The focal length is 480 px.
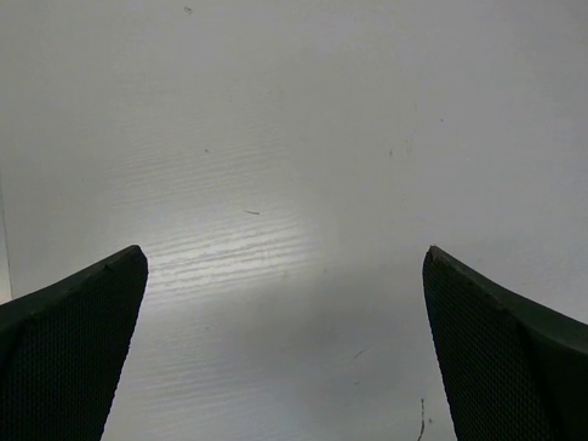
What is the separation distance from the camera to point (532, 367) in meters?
0.08

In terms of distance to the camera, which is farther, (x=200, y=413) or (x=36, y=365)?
(x=200, y=413)

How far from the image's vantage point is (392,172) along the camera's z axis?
359 millimetres

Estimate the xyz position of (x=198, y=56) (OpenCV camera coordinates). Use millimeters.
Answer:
(-73, -125, 359)

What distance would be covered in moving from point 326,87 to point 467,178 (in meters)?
0.13

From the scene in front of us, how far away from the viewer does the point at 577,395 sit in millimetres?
65

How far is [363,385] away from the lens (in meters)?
0.34

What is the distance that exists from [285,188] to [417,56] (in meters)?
0.15

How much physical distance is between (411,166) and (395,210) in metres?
0.04

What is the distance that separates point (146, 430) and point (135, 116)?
219 mm

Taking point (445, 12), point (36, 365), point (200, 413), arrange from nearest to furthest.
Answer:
1. point (36, 365)
2. point (200, 413)
3. point (445, 12)

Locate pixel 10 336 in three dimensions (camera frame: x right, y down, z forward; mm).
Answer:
(-48, 20, 82)

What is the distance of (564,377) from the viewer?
2.68 inches

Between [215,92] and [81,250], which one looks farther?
[215,92]

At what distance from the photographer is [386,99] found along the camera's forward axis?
0.37 meters

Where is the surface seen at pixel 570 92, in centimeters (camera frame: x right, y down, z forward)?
(22.7, -10.5, 38.0)

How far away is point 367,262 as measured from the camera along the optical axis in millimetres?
349

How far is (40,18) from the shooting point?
1.158ft

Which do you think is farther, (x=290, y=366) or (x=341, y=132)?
(x=341, y=132)

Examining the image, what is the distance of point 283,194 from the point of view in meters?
0.35

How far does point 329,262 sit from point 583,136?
23.2cm

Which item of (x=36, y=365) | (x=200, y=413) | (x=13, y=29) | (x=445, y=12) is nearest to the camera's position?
(x=36, y=365)

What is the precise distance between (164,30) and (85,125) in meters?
0.09
